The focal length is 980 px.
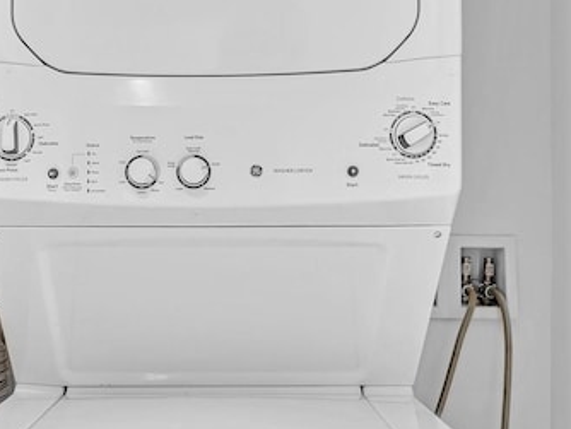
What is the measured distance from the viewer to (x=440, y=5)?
123 centimetres

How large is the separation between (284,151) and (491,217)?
1.59 ft

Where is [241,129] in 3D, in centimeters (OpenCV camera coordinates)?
(-5, -11, 123)

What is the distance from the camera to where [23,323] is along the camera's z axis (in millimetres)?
1288

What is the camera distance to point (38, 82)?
3.94ft

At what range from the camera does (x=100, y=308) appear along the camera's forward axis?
50.4 inches

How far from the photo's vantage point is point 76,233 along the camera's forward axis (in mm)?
1229

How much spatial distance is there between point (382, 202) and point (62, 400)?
50 centimetres

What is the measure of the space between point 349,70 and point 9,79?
0.42m

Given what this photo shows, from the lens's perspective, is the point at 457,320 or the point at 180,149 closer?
the point at 180,149

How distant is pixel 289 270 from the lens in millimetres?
1279

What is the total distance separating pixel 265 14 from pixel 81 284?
419mm

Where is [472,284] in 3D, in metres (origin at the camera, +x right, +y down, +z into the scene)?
(0.29, 0.11, 1.58)

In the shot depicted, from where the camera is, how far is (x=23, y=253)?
4.08 feet

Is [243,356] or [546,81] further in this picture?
[546,81]

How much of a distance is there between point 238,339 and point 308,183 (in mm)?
236

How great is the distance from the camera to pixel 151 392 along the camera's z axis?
1328mm

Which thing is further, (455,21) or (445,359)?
(445,359)

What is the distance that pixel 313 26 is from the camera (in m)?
1.22

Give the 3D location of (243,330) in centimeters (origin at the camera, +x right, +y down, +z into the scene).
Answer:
(-6, 15, 130)

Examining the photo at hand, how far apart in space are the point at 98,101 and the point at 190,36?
14 cm
